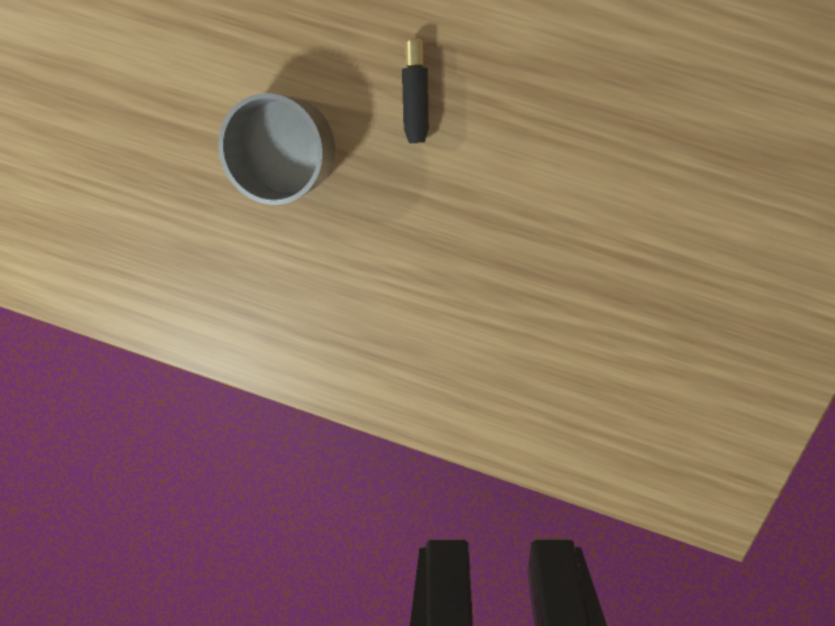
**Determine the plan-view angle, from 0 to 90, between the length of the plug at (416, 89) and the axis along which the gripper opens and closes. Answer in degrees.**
89°.

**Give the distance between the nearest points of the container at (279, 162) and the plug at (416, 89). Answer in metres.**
0.040 m.

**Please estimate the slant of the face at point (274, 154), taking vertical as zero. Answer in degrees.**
90°.

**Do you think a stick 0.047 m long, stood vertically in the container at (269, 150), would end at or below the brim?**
Nope.

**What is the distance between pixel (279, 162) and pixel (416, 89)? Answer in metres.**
0.088 m.

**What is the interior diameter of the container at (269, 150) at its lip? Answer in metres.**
0.052 m.

